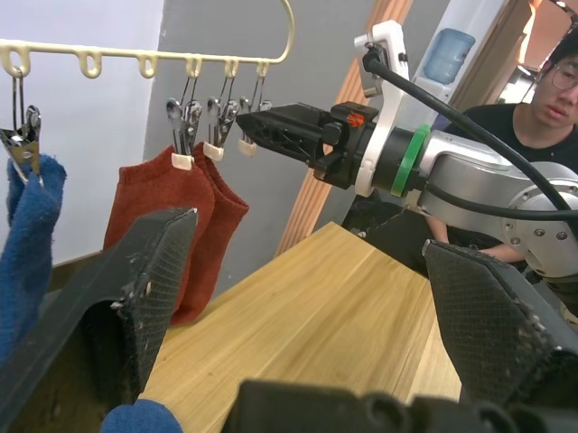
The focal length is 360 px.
The camera is separated from the spot at (438, 299) by 9.8cm.
From the lens, the spot at (423, 325) is about 56.9cm away.
Straight-line distance, the spot at (423, 325) to the spot at (335, 133): 43.9cm.
In this image, the spot at (205, 344) is behind the spot at (509, 389) by roughly 35.2cm.
The depth of the spot at (99, 325) is 6.0cm.
Measured from the camera, the farther of the spot at (335, 133) and the spot at (341, 339) is the spot at (341, 339).
